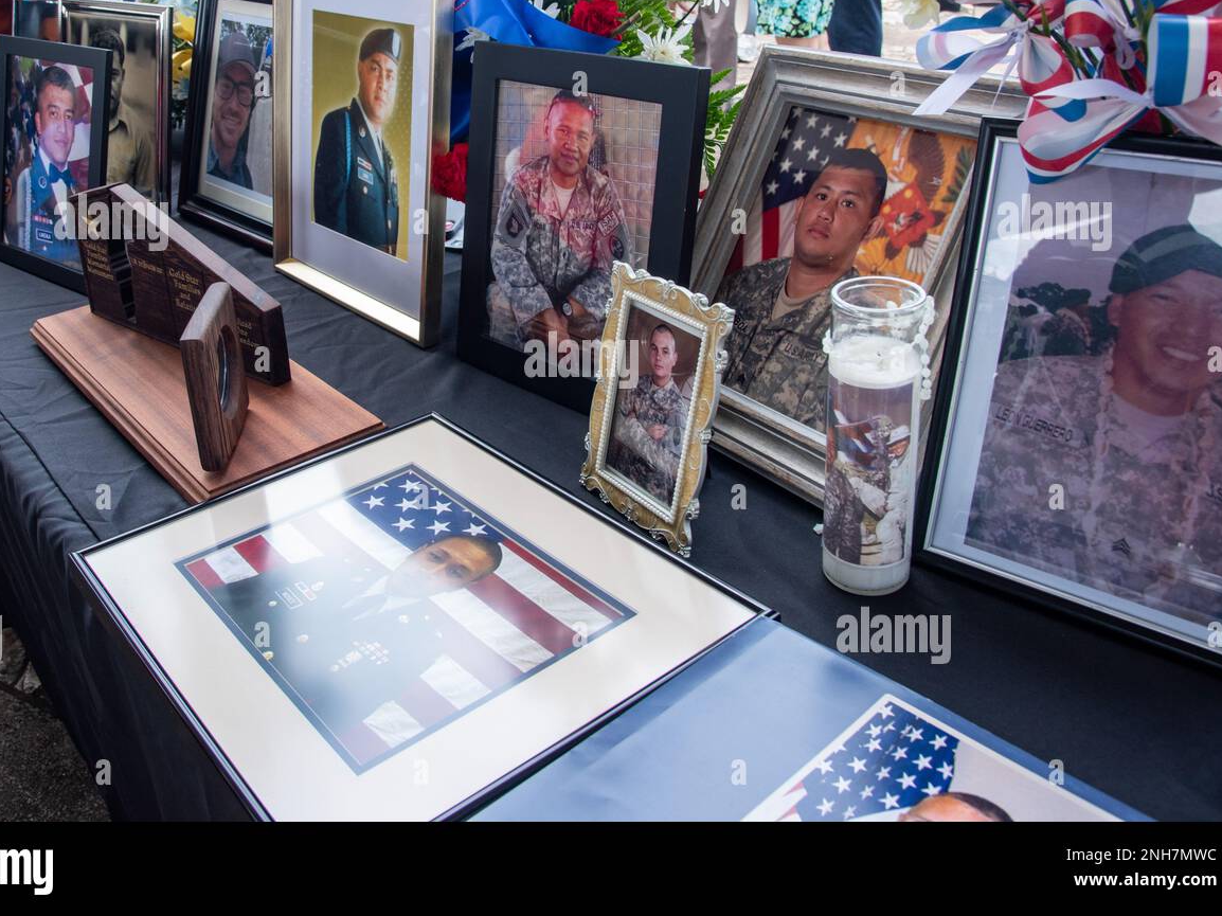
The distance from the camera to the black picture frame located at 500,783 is 70.8 cm.
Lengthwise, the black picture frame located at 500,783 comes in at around 38.2 cm.
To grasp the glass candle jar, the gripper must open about 5.6 cm.
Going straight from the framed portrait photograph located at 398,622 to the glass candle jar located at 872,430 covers 31.1 cm.
